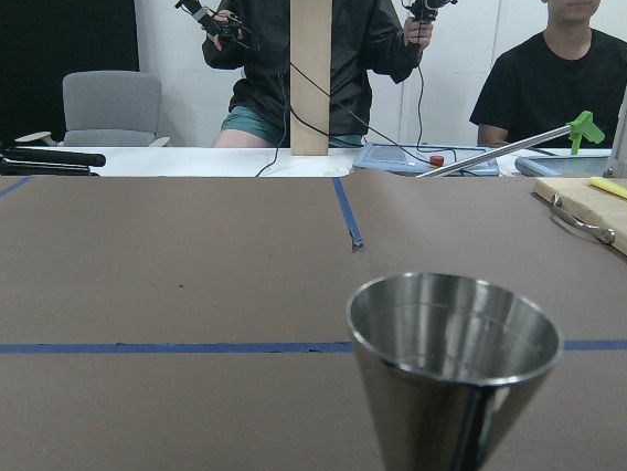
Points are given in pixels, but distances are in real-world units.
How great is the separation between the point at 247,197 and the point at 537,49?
56.25 inches

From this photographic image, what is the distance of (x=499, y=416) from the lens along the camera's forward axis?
10.7 centimetres

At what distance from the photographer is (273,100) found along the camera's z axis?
153.3 centimetres

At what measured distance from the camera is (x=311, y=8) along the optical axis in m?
1.17

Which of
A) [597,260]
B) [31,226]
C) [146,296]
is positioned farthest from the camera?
[31,226]

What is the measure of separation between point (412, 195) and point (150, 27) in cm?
210.8

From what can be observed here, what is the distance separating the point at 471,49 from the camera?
248.8 centimetres

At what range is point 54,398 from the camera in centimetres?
26.6

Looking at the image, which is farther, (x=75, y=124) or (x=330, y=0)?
(x=75, y=124)

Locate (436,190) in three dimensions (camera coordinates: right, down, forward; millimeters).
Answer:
(151, -55, 636)

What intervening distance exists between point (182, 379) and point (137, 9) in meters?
2.40

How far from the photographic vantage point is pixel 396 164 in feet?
3.57

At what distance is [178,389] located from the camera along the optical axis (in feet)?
0.90

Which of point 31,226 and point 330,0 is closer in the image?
point 31,226

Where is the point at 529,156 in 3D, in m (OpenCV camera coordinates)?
(0.475, -0.174, 1.145)

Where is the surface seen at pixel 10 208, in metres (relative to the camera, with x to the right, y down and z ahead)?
(-0.330, -0.030, 0.551)

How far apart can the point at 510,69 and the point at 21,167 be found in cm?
144.3

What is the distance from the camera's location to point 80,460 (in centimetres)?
22.8

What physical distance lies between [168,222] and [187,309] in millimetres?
184

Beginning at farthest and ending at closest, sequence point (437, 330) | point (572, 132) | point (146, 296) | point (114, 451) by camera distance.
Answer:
point (572, 132)
point (146, 296)
point (114, 451)
point (437, 330)

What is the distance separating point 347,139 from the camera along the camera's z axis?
1584 mm

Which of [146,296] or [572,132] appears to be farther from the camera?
[572,132]

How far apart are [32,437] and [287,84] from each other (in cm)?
138.9
